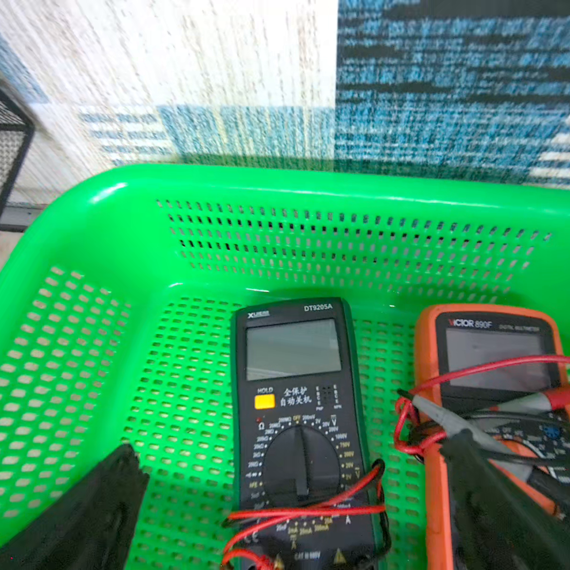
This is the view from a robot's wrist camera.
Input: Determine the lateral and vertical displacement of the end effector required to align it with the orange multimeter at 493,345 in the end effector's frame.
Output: Shift 4.7 inches to the right and 1.2 inches down.
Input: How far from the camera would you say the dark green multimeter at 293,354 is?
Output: 8.5 inches or so.
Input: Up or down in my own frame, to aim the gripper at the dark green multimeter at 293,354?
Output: Go down.
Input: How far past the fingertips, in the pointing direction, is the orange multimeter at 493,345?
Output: About 3.8 inches.
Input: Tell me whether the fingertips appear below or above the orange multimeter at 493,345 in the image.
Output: In the image, the fingertips are below the orange multimeter at 493,345.
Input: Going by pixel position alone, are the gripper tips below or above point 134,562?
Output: The gripper tips appear above point 134,562 in the 2D image.
